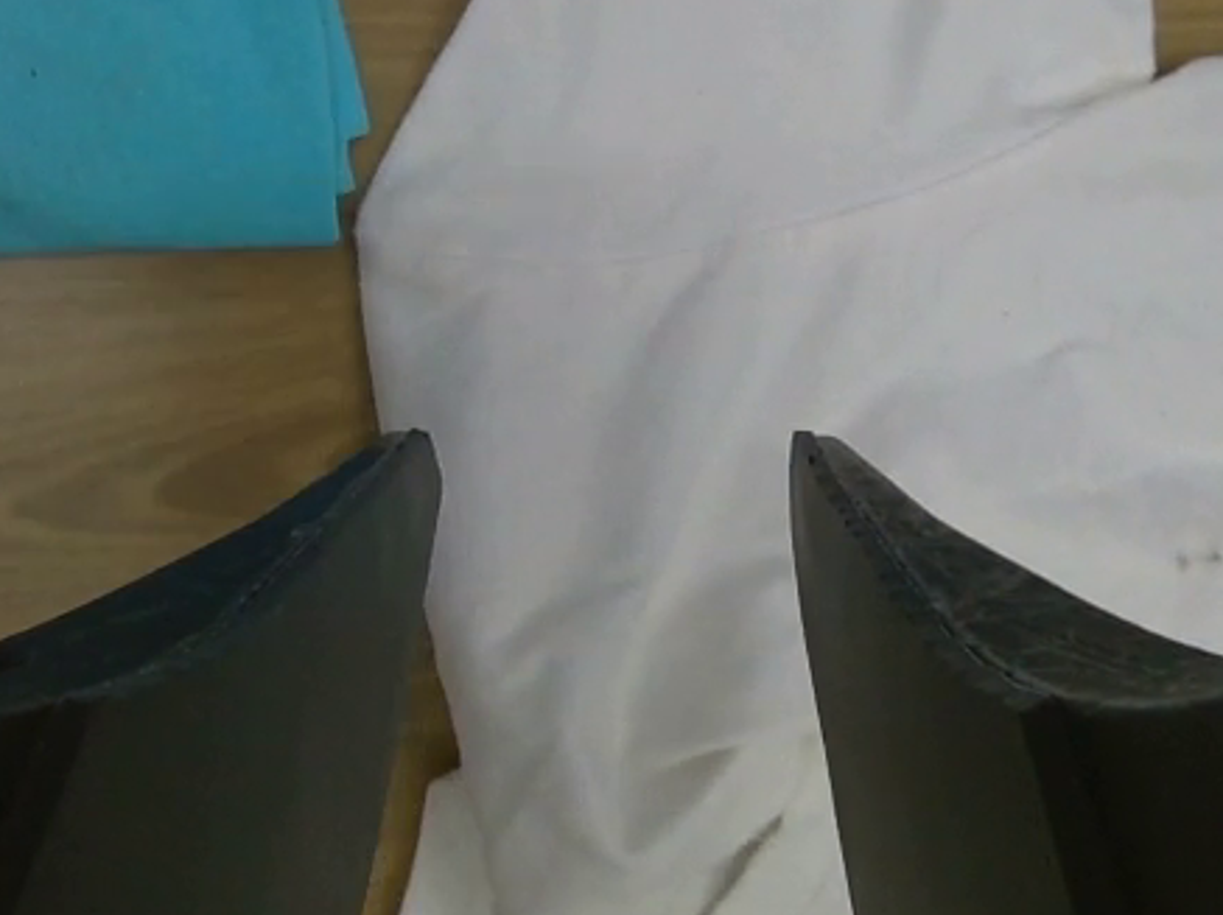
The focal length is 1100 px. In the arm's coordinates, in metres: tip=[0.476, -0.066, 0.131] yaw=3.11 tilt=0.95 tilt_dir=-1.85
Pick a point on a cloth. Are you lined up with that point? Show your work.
Cloth: at (46, 23)
Where the gripper would land if lowered straight down: (477, 417)
Gap right in the picture ≈ -0.085 m
Gap up in the picture ≈ 0.077 m
Picture right, in the arm's axes = (cos(yaw), sin(yaw)) = (cos(3.11), sin(3.11)) = (-1.000, 0.032)
Picture up, in the arm's axes = (-sin(yaw), cos(yaw)) = (-0.032, -1.000)
Move = gap right × picture right + gap up × picture up = -0.085 × (-1.000, 0.032) + 0.077 × (-0.032, -1.000) = (0.083, -0.080) m
New position = tip + move = (0.476, -0.066) + (0.083, -0.080) = (0.559, -0.146) m
Length of the move = √(0.083² + (-0.080)²) = 0.115 m
Lined up (within 0.02 m)? 0.115 ≥ 0.02, so no
